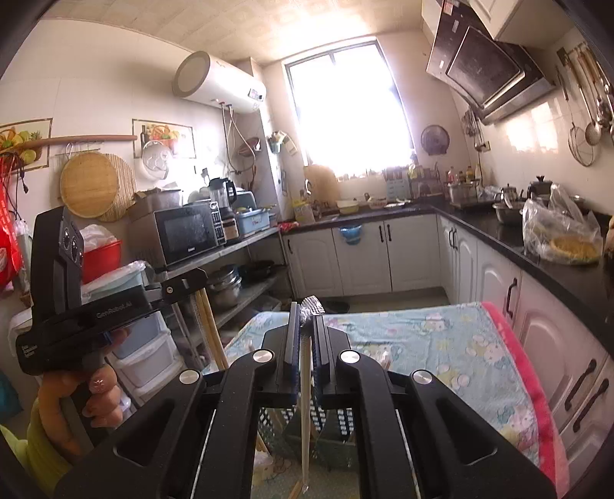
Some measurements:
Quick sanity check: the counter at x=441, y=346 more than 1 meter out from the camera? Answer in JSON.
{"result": false}

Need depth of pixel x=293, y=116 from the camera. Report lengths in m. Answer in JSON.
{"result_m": 2.21}

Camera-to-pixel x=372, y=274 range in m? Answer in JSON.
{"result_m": 1.81}

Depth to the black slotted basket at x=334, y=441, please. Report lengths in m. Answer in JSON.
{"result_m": 0.21}

